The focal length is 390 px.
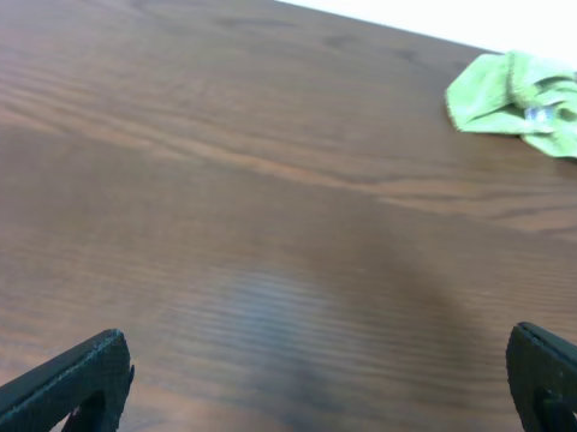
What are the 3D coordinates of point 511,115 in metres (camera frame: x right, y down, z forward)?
(0.225, -0.101, 0.380)

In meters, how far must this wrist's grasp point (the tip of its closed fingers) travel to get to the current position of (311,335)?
0.141

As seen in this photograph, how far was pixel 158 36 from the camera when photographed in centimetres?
42.4

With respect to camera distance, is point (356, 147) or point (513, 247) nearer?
point (513, 247)

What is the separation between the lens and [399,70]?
45.7 cm

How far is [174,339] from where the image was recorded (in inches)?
8.60

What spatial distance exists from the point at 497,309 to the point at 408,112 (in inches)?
8.83

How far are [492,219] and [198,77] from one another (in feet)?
0.983

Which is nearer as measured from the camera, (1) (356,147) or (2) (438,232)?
(2) (438,232)

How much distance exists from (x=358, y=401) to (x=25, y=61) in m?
0.394

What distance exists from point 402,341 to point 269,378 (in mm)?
84

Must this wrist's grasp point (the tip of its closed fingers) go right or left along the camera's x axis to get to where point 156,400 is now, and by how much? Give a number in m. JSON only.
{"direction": "left", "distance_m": 0.070}

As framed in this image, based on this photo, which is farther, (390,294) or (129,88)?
(129,88)

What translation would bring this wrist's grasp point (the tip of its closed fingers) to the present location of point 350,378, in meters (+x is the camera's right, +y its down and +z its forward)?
(0.030, 0.057, 0.122)

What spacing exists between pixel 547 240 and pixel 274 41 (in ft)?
1.160

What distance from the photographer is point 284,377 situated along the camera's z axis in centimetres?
21.2

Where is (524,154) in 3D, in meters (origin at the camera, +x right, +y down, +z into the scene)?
(0.241, -0.063, 0.383)

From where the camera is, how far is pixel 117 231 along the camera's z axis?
258 millimetres

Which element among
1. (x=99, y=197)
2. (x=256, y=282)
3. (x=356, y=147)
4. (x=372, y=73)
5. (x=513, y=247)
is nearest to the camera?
(x=256, y=282)

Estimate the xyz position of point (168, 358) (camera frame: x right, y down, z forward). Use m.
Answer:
(-0.064, 0.076, 0.212)

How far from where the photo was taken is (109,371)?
0.305 feet

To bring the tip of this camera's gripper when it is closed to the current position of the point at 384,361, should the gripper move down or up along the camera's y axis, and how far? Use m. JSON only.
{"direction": "down", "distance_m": 0.051}

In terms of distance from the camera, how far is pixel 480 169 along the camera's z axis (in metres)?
0.356

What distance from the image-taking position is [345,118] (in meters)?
0.376

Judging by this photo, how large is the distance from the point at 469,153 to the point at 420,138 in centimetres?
5.0

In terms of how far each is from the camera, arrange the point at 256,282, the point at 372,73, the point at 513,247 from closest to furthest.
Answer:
the point at 256,282 < the point at 513,247 < the point at 372,73

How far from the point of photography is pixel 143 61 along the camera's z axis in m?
0.389
